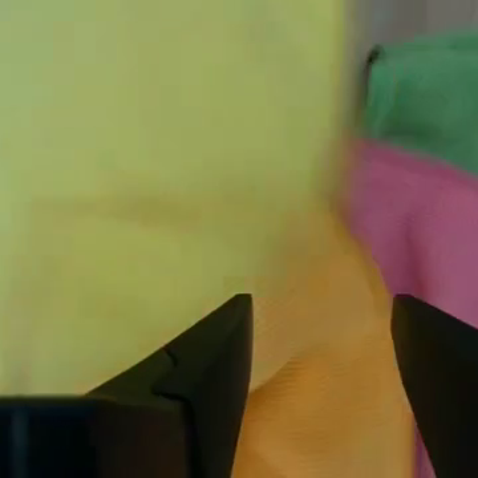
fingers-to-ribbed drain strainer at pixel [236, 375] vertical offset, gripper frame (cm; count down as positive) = No ribbed drain strainer in view
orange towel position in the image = [314, 398]
